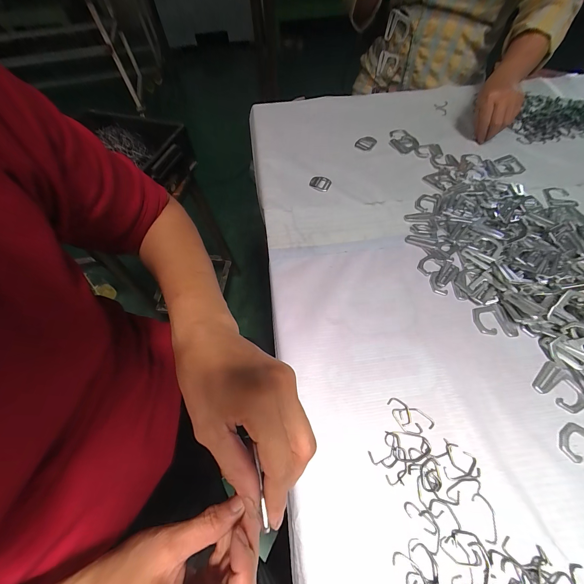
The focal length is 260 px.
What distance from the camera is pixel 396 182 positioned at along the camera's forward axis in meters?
0.50

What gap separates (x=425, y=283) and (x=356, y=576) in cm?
34.4

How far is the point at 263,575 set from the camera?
0.41m

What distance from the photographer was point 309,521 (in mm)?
265

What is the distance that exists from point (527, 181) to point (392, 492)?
0.60 metres

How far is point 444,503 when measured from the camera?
0.27 m

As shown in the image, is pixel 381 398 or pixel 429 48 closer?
pixel 381 398

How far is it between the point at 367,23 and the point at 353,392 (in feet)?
3.61

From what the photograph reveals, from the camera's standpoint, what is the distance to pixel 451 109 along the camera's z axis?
66.6 cm

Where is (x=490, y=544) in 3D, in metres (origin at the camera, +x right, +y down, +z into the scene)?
(0.191, 0.244, 0.253)

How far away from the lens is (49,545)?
0.755ft

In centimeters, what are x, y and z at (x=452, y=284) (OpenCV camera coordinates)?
(23.8, -1.0, 39.0)

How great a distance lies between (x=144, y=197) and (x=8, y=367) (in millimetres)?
173

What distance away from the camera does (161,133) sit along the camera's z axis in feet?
2.45

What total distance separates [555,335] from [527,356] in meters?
0.05

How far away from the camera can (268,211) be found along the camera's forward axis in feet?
1.54

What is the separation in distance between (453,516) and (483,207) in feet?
1.53

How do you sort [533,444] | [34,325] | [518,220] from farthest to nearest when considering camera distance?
[518,220], [533,444], [34,325]

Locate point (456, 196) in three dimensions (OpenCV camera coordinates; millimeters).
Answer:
(300, -175, 479)

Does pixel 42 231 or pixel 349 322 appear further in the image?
pixel 349 322

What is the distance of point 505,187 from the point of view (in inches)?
19.59

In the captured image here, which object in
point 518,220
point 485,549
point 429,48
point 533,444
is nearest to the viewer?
point 485,549
